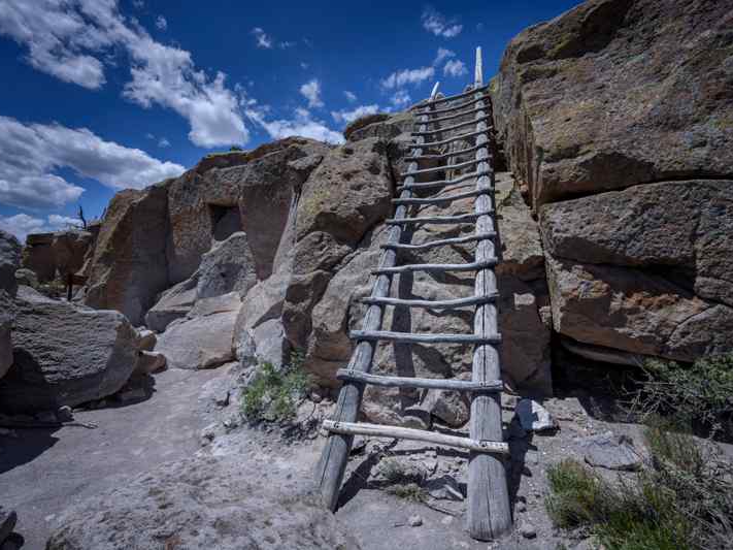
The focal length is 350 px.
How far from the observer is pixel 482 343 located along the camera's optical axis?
7.78ft

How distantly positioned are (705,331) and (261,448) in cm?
322

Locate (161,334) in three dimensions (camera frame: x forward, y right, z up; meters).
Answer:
(6.55, -3.73, -1.09)

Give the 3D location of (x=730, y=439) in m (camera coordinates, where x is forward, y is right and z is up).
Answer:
(2.14, 2.31, -1.04)

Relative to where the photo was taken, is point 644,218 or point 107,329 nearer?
point 644,218

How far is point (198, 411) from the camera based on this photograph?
389 cm

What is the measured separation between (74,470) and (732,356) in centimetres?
463

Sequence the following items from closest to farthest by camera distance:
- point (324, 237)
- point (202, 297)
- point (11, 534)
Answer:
point (11, 534) → point (324, 237) → point (202, 297)

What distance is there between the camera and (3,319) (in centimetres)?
320

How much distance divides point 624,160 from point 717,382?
1.54 metres

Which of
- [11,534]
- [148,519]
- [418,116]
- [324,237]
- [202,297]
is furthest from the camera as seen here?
[202,297]

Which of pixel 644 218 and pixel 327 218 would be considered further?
pixel 327 218

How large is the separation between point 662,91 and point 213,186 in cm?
690

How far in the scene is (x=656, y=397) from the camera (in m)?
2.58

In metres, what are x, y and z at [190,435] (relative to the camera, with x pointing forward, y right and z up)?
(3.35, -1.64, -1.50)

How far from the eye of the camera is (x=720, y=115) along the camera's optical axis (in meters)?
2.23

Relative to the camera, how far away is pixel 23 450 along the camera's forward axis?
3.11 metres

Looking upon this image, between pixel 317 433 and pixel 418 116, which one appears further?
pixel 418 116

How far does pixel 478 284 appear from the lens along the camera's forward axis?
276 centimetres

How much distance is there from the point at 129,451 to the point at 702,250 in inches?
183

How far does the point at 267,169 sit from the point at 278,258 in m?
1.49

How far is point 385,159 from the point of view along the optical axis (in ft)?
14.5

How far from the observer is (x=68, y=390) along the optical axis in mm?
3817
